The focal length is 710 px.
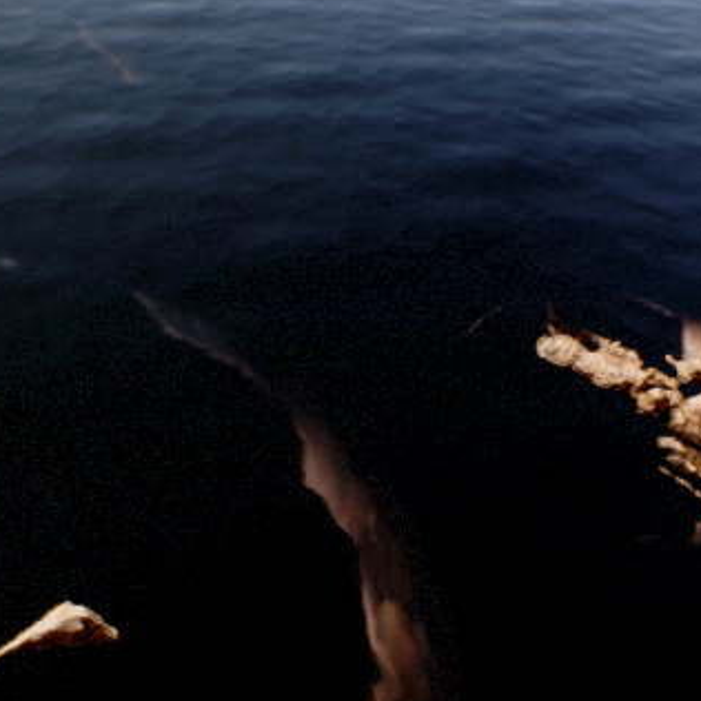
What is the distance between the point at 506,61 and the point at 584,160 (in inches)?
847

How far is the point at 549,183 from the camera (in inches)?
2148

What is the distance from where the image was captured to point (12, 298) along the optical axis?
37.7 m

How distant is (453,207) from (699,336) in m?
17.9

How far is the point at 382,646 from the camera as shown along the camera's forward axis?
25.2m

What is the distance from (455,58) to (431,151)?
71.8 ft

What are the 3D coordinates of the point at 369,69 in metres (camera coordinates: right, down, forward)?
(1.62, -26.19, 68.36)

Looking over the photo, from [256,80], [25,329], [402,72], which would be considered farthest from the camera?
[402,72]

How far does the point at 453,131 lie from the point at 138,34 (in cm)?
3286

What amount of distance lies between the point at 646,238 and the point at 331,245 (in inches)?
863

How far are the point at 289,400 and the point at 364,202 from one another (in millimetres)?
20065

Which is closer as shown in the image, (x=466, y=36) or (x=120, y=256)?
(x=120, y=256)

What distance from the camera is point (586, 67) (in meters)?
74.9

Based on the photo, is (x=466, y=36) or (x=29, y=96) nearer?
(x=29, y=96)

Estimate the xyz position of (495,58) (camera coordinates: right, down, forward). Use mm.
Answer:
(14523, -29340, 74252)

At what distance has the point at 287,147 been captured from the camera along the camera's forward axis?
5454 cm

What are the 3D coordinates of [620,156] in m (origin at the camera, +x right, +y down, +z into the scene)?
(21.69, -15.59, 59.39)

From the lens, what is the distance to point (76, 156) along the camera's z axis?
1973 inches

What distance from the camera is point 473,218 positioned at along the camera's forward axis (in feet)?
162

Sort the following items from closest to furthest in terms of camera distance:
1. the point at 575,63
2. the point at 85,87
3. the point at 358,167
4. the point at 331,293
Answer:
1. the point at 331,293
2. the point at 358,167
3. the point at 85,87
4. the point at 575,63

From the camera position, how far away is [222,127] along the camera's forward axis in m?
55.9

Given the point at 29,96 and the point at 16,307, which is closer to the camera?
the point at 16,307

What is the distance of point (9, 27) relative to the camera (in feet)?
221
